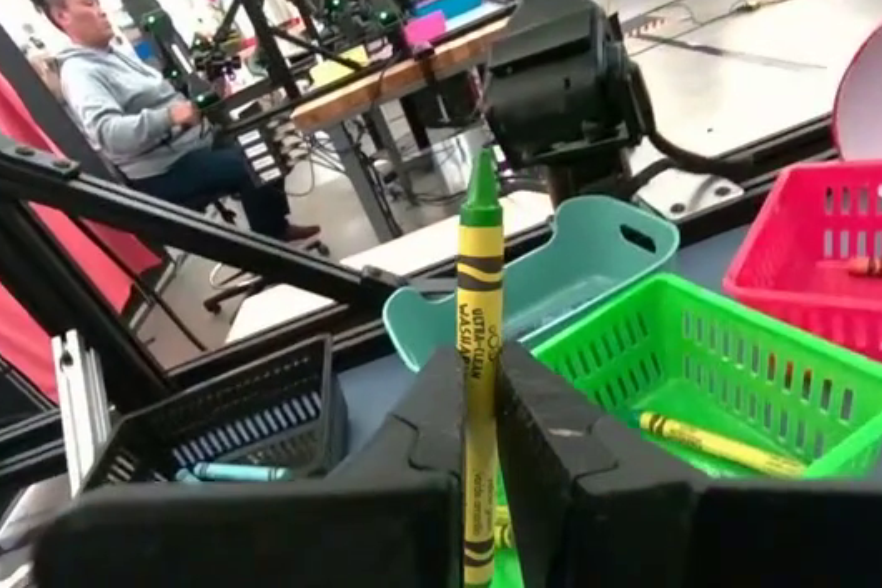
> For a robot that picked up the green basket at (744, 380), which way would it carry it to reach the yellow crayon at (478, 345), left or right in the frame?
left
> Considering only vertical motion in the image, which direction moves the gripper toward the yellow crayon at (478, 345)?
up
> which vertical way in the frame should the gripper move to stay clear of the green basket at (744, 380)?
up
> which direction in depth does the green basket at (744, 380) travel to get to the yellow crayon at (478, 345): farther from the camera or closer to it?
closer
